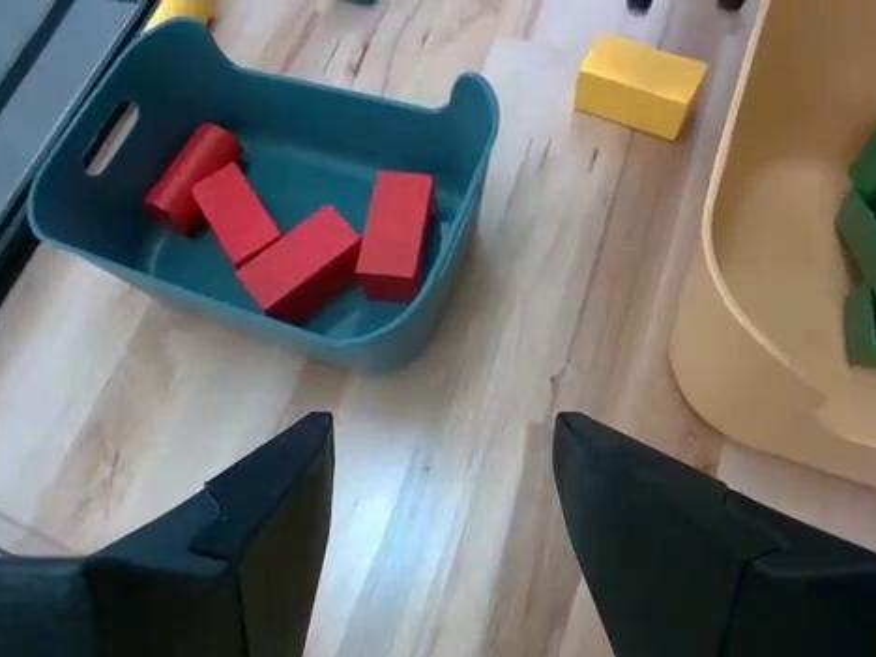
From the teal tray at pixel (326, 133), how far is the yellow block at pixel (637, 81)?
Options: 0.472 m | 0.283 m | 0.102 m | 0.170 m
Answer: 0.170 m
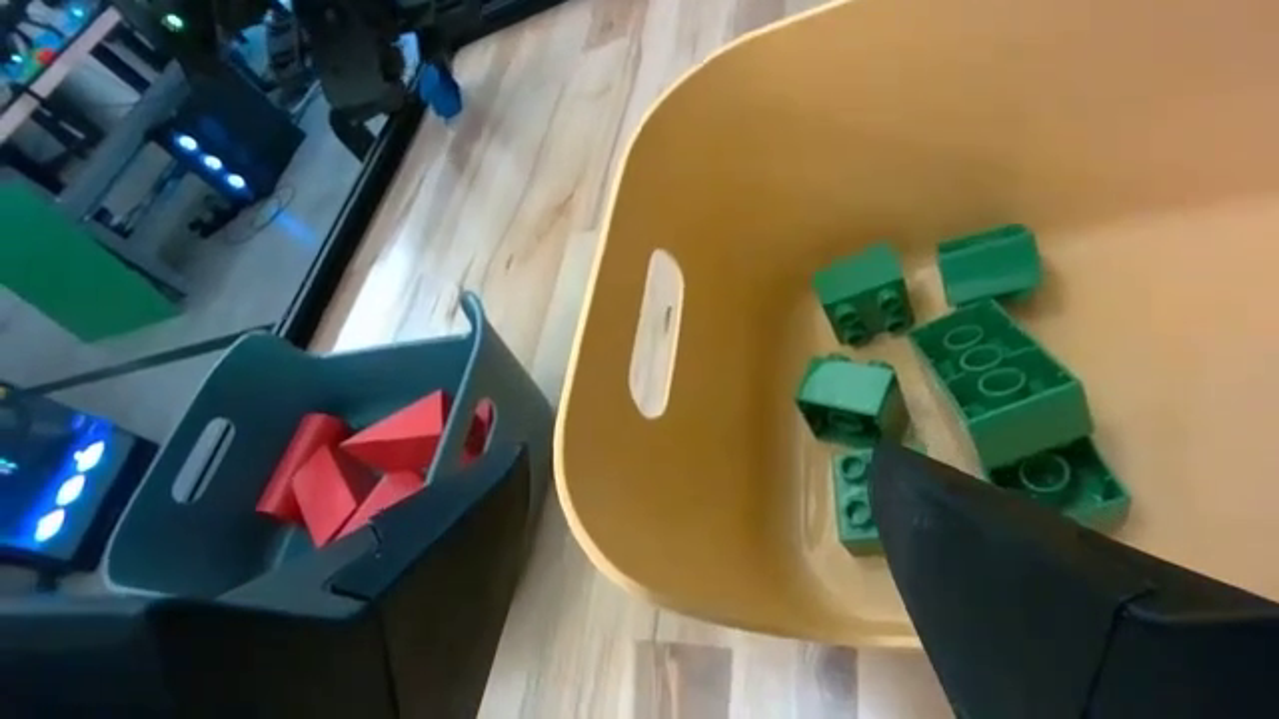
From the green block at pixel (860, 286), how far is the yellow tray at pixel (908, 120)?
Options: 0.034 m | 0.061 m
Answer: 0.061 m
